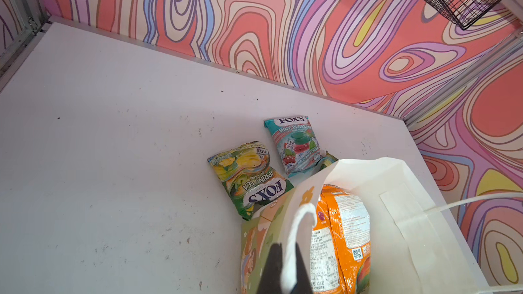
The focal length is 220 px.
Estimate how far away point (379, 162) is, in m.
0.266
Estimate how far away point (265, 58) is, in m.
0.654
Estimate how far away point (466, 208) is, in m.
0.749
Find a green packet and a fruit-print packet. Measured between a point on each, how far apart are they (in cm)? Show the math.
Green packet: pixel (254, 184), depth ≈ 41.3 cm
Fruit-print packet: pixel (291, 130), depth ≈ 55.0 cm
Gap across the image ≈ 12.1 cm
Depth gap = 55.0 − 41.3 = 13.7 cm
Distance = √(gap across the image² + depth gap²) = √(12.1² + 13.7²) = 18.3 cm
